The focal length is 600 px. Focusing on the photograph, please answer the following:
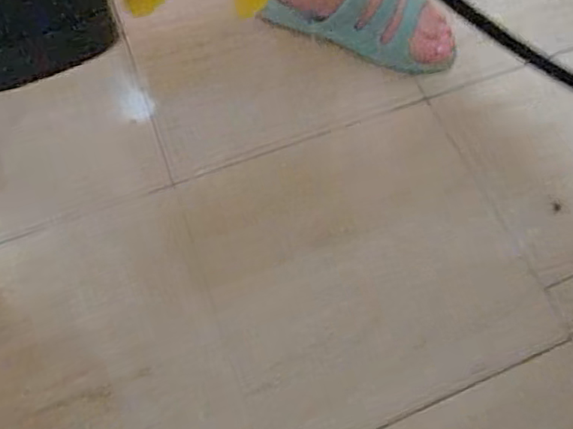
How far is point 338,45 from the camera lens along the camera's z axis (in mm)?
710

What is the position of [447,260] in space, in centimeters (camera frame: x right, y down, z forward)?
(17.4, 4.9, 63.6)

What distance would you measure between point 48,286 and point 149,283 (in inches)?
3.94

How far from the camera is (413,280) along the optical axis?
645mm

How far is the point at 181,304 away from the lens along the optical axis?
2.231 ft

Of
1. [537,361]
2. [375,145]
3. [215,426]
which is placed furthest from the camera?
[375,145]

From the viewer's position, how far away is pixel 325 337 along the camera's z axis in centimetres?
66.1

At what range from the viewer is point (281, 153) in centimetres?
72.1

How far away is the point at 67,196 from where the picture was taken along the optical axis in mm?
689

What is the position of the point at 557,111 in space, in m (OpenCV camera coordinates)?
(0.309, -0.117, 0.648)

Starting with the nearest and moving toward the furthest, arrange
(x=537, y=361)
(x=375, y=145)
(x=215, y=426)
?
(x=537, y=361) < (x=215, y=426) < (x=375, y=145)

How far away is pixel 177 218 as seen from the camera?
2.328 feet

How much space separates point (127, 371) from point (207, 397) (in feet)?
0.281

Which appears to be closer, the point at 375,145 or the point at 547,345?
the point at 547,345

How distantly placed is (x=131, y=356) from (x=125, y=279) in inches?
3.27

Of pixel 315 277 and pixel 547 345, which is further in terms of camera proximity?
pixel 315 277

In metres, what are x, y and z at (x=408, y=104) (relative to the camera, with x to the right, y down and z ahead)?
(0.145, -0.130, 0.687)

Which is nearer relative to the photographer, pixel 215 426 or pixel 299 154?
pixel 215 426

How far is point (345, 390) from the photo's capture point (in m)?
0.637

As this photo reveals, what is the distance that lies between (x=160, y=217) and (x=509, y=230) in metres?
0.390

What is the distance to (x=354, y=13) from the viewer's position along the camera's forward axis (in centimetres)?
69.6

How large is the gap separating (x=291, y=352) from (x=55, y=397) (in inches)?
9.05

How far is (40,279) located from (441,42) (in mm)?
516
